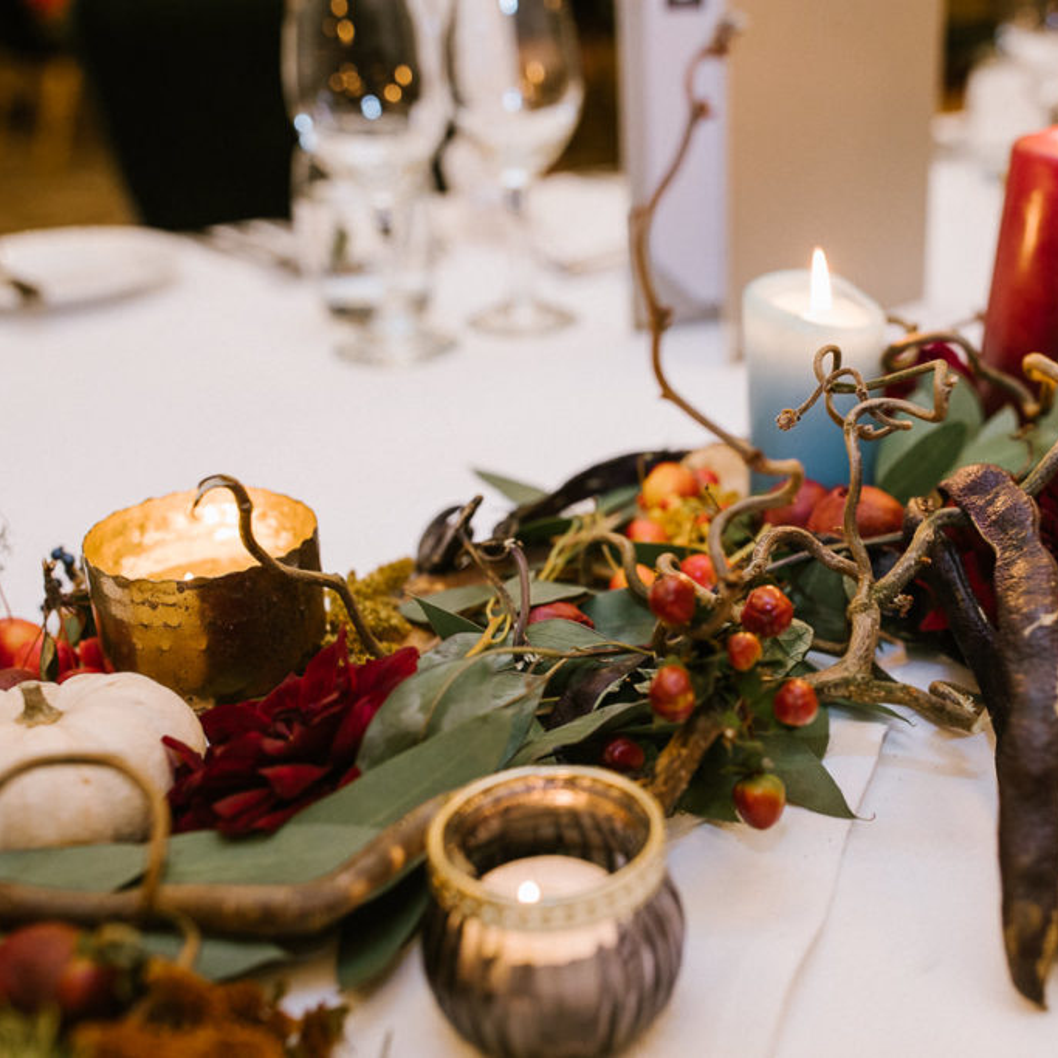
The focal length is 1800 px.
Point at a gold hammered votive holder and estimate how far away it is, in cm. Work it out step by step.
Pixel: (206, 594)
Edge pixels: (85, 569), (324, 618)
Span in the image = √((324 − 85)² + (618 − 569)²) = 244 px
True span ≈ 8.5 cm
Depth = focal length × true span ÷ span in the image = 1800 × 8.5 ÷ 244 = 62.7 cm
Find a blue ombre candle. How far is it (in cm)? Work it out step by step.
Pixel: (793, 350)
Edge pixels: (806, 474), (820, 250)
Span in the image = √((820 − 806)² + (474 − 250)²) = 224 px
True span ≈ 9.0 cm
Depth = focal length × true span ÷ span in the image = 1800 × 9.0 ÷ 224 = 72.3 cm
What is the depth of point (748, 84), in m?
0.91
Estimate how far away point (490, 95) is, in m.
1.01
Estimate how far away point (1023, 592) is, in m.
0.58
